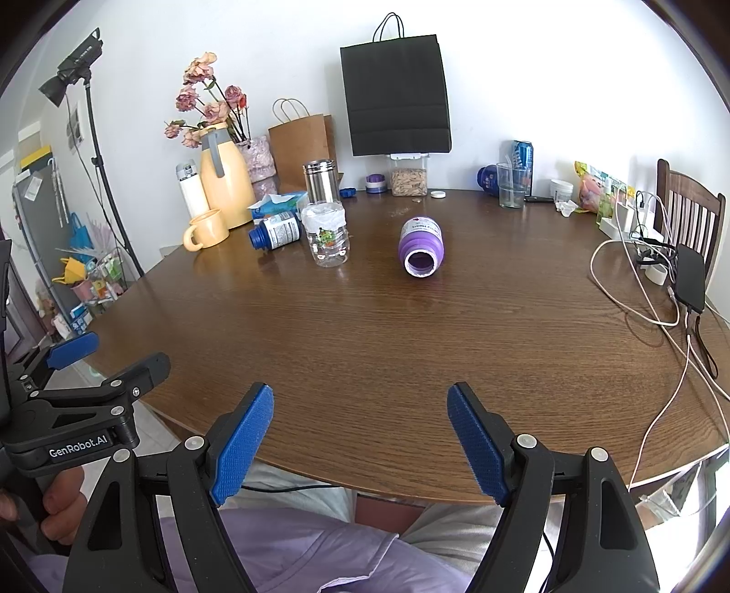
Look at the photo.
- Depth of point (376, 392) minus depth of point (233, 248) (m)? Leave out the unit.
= -0.334
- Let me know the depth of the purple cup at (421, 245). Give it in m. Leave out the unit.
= 0.340
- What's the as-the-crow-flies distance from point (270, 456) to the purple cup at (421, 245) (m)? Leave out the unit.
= 0.286
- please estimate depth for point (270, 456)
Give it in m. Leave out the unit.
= 0.201
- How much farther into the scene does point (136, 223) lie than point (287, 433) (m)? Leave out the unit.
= 0.975
